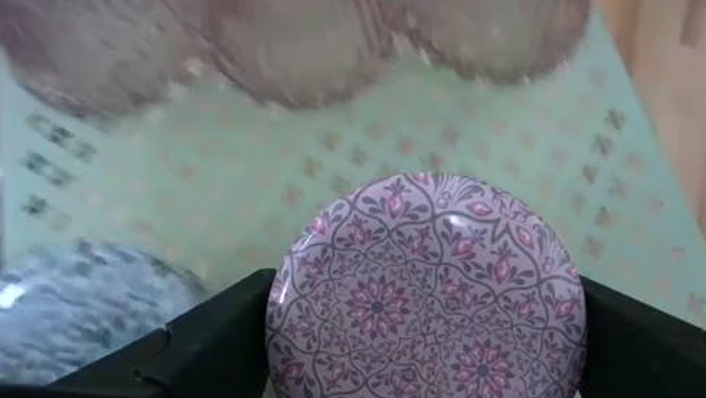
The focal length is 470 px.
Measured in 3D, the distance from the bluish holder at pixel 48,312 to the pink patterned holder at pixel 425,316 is 3.2 inches.
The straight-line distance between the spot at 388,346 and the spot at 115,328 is 2.3 inches.
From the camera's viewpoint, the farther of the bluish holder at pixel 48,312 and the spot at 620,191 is the spot at 620,191.
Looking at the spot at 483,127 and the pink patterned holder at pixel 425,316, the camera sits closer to the pink patterned holder at pixel 425,316.
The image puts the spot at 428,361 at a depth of 3.2 inches.
